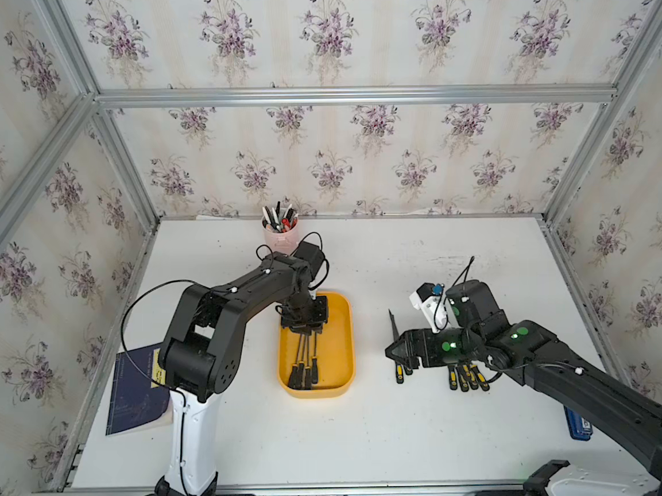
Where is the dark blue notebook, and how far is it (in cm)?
(134, 403), 87.0 cm
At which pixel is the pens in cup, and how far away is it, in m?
(274, 219), 1.091 m
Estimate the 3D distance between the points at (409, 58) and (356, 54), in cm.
11.9
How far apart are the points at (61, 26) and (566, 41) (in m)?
1.038
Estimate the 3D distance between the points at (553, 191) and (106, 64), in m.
1.192
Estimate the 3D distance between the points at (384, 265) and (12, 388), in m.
0.829
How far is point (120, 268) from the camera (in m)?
1.115
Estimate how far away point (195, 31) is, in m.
0.873
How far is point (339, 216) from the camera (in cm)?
125.3
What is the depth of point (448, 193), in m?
1.218
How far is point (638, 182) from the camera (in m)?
0.933
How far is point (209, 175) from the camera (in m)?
1.161
